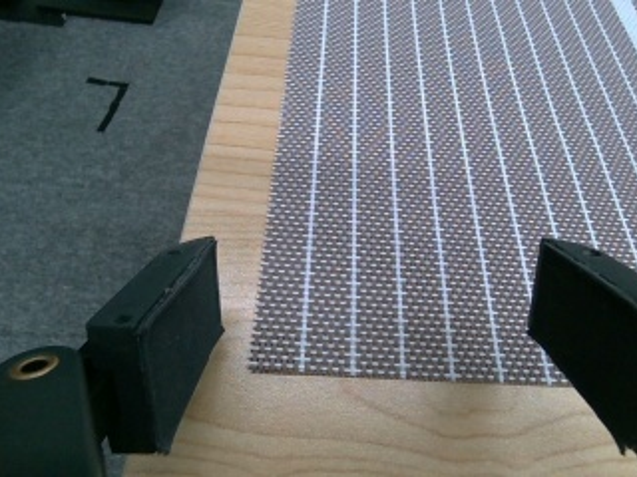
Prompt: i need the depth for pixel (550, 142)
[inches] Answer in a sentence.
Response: The camera sees pixel (550, 142) at a depth of 6.0 inches.

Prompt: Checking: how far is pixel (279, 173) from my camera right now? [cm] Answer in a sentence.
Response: Pixel (279, 173) appears at a camera distance of 13.7 centimetres.

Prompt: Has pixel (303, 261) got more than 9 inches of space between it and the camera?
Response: Nope.

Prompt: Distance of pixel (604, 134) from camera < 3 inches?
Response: Nope.

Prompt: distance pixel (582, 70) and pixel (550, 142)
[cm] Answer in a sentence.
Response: Taking depth into account, pixel (582, 70) and pixel (550, 142) are 5.0 centimetres apart.

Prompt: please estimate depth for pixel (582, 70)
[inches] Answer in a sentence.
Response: The range from the camera to pixel (582, 70) is 6.9 inches.

